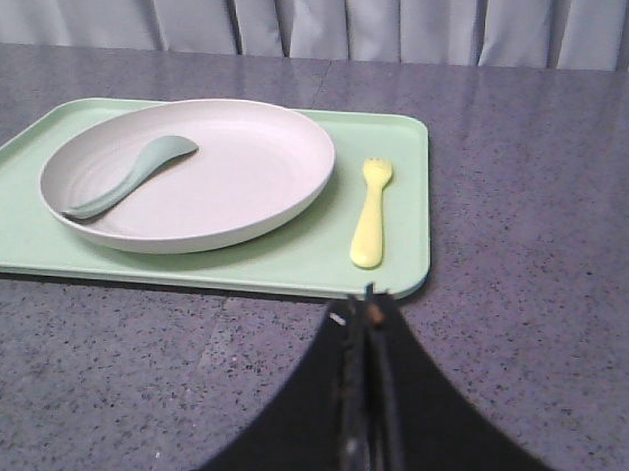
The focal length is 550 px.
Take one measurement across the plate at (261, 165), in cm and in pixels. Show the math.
Real size ~ 21.7 cm
Edges: (41, 189), (334, 163)
Size in the image = sqrt((334 - 41)**2 + (189 - 163)**2) = 294 px
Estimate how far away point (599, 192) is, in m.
0.467
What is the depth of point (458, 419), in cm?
7.0
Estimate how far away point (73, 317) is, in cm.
34.1
